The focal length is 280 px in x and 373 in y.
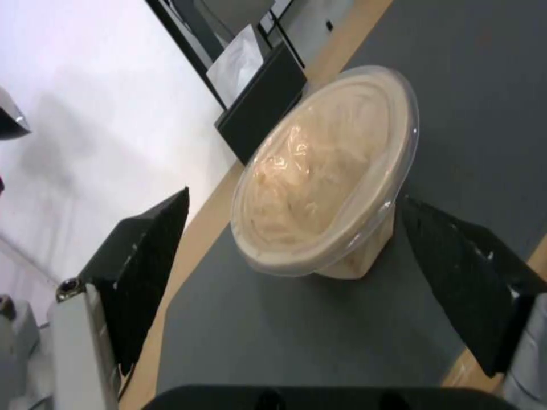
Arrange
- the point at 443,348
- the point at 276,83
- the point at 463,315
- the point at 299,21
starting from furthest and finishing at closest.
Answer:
the point at 299,21
the point at 276,83
the point at 443,348
the point at 463,315

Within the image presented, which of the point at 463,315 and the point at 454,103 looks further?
the point at 454,103

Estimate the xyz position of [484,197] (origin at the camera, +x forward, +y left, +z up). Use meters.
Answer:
(0.173, -0.133, 0.005)

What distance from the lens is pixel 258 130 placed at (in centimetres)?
58.0

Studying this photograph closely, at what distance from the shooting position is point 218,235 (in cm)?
49.9

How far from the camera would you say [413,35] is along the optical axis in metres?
0.367

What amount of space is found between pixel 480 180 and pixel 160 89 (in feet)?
2.158

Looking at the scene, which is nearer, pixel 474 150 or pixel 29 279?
pixel 474 150

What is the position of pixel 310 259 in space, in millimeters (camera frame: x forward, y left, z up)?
(148, -20, -21)

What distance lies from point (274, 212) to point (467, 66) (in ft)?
0.669

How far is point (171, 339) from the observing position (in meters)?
0.393

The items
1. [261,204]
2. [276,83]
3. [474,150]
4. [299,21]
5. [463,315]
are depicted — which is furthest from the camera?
[299,21]

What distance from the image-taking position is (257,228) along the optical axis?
0.234 metres

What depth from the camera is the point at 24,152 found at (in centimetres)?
60.9

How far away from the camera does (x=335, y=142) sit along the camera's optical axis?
10.34 inches

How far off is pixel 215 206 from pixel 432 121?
0.464 m

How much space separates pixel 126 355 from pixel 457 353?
0.151 meters

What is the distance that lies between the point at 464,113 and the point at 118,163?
0.684 m

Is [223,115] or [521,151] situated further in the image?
[223,115]

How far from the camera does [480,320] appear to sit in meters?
0.082

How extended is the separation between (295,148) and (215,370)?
0.189 metres

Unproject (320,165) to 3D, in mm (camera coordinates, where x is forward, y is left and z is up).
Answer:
(276, -47, 31)

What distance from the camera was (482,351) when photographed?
8.2cm
